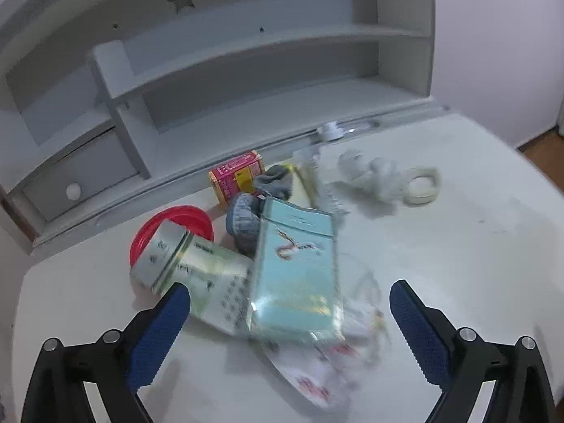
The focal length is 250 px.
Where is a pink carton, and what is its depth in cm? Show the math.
Position in the image: (237, 177)
Endpoints: (213, 188), (262, 166)
Size in the image = sqrt((262 - 213)**2 + (188 - 166)**2) = 54 px
True size ~ 5.1 cm
Distance = focal length * true size / size in the image = 250 * 5.1 / 54 = 23.6 cm
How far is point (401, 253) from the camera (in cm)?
19.4
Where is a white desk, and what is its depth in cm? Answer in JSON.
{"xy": [469, 242], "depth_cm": 18.6}
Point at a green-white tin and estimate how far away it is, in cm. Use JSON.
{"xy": [192, 271], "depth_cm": 17.4}
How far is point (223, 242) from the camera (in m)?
0.230
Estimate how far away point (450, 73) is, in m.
0.568
